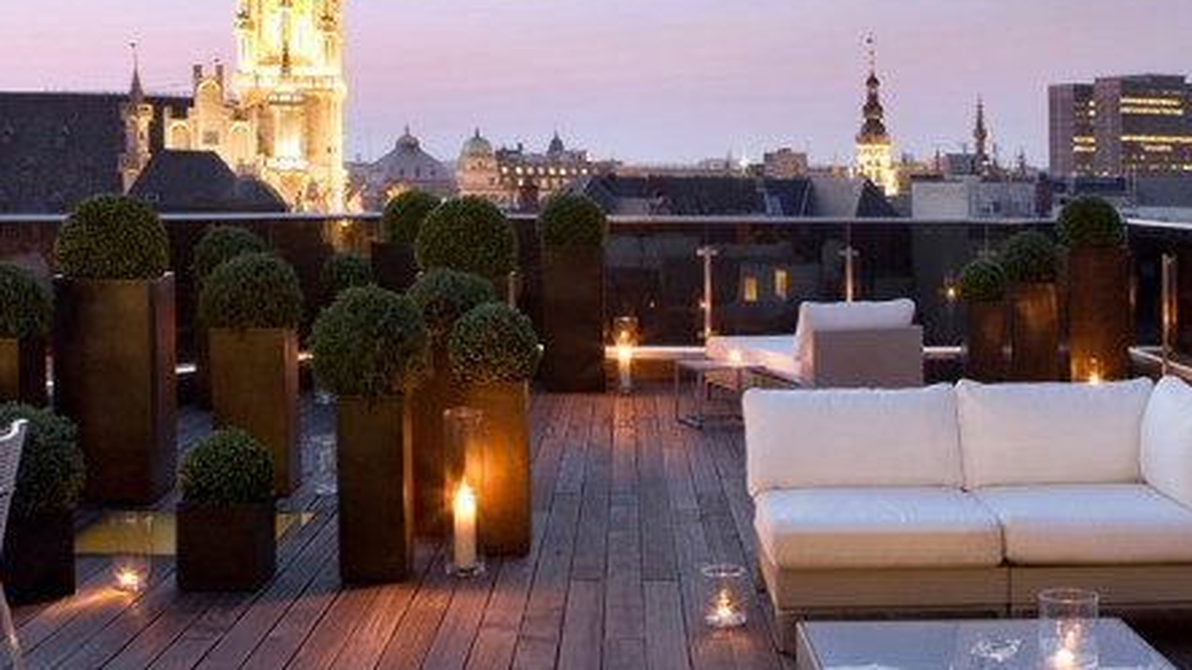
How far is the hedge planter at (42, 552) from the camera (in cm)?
575.0
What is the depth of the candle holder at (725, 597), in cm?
532.0
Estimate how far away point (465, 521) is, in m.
6.168
